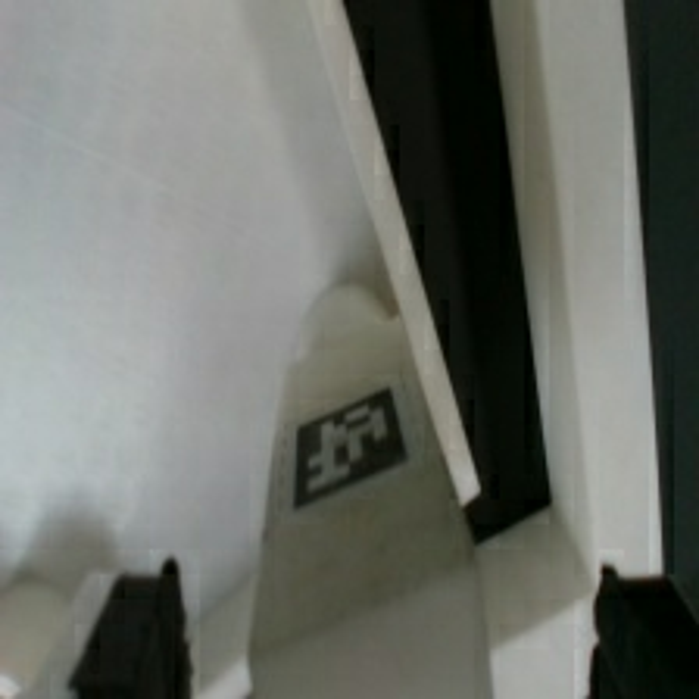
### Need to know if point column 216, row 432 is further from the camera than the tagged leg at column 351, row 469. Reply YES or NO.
YES

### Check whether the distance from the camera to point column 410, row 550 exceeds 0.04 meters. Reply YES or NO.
YES

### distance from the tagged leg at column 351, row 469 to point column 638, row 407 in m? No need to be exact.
0.09 meters or so.

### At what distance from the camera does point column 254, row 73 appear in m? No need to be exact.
Maybe 0.13 meters.

